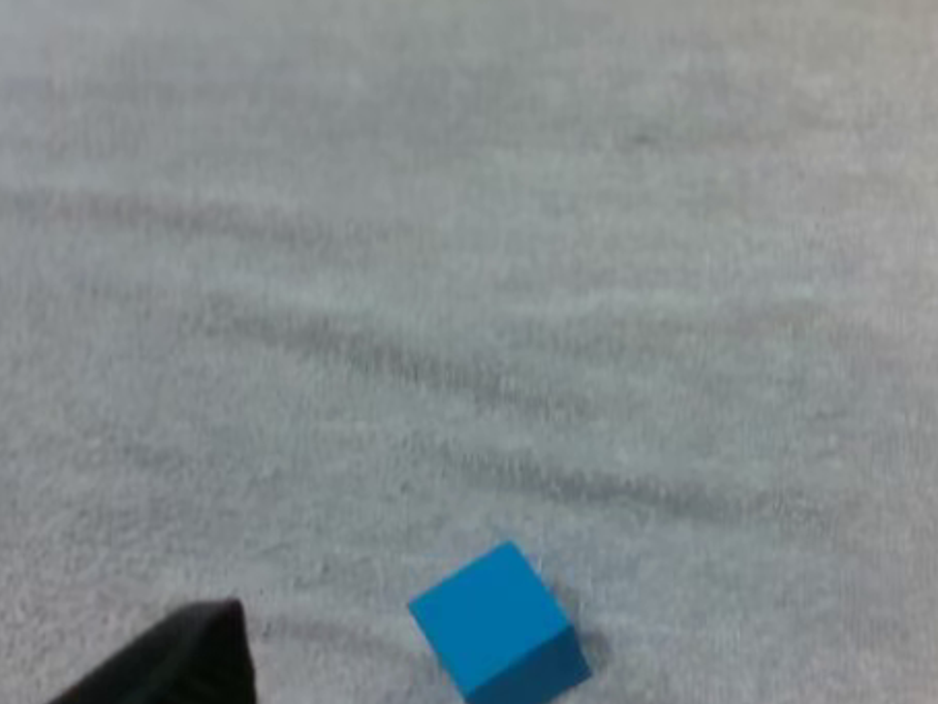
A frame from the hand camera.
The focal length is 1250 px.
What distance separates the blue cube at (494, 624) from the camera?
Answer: 37.0 cm.
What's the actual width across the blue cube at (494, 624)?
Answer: 3.6 cm.
